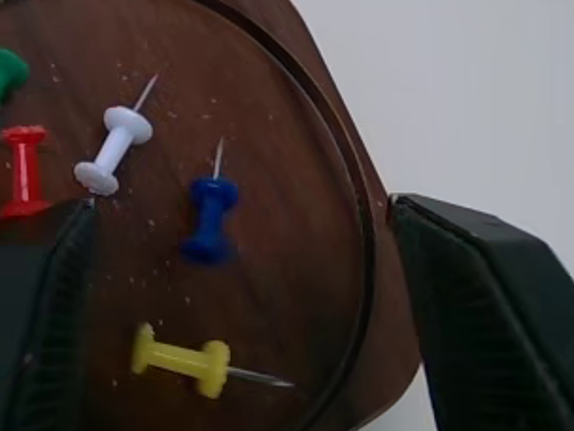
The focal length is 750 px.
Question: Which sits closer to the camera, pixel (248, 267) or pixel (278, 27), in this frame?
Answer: Looking at pixel (248, 267) and pixel (278, 27), what sits nearer the lens is pixel (248, 267).

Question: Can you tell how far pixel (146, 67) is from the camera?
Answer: The depth of pixel (146, 67) is 135 millimetres.

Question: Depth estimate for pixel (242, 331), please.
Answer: Measured from the camera, pixel (242, 331) is 129 millimetres away.

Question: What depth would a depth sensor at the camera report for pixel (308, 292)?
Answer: The distance from the camera to pixel (308, 292) comes out to 141 millimetres.

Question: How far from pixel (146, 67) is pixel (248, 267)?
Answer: The segment joining pixel (248, 267) and pixel (146, 67) has a length of 42 millimetres.

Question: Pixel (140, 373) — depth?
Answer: Along the camera's viewing axis, pixel (140, 373) is 114 millimetres out.

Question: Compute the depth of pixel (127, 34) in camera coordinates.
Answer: The depth of pixel (127, 34) is 134 millimetres.

